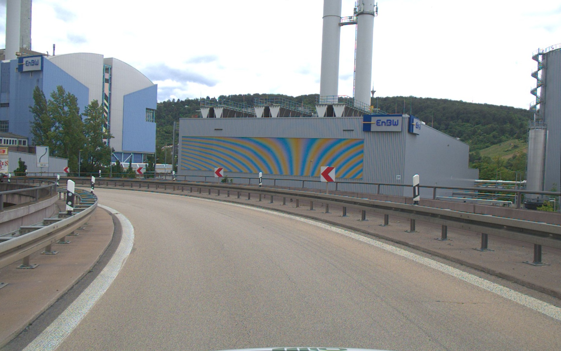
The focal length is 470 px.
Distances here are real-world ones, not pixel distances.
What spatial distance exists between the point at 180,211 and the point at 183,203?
4529 millimetres

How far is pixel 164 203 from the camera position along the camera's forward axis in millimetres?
24344

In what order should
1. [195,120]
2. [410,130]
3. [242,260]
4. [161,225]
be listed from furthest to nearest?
1. [195,120]
2. [410,130]
3. [161,225]
4. [242,260]

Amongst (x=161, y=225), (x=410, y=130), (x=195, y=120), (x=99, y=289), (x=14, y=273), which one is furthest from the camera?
(x=195, y=120)

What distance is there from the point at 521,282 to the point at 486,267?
0.90 meters

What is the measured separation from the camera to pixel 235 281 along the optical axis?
6794 millimetres

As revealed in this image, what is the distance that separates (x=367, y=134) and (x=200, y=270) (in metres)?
54.9

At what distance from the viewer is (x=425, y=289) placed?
6094mm

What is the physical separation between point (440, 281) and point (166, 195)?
2562cm

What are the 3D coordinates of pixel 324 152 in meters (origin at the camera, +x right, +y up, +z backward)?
(5.31, 2.63, -63.59)

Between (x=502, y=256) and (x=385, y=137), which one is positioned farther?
(x=385, y=137)

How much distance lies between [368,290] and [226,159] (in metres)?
65.9

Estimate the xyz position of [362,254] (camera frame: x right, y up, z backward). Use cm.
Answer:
(141, -143, -862)

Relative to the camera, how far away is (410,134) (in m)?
60.0

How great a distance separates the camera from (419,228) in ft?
37.8

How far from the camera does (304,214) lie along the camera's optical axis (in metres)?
15.9

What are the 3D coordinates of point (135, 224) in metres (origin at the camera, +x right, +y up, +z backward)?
(-4.72, -1.56, -14.90)

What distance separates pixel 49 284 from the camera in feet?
20.9

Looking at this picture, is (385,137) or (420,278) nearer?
(420,278)

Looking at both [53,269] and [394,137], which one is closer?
[53,269]

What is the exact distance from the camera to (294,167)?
65.8 meters

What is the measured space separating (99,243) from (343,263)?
5503 mm

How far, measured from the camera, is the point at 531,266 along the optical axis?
7.00 metres
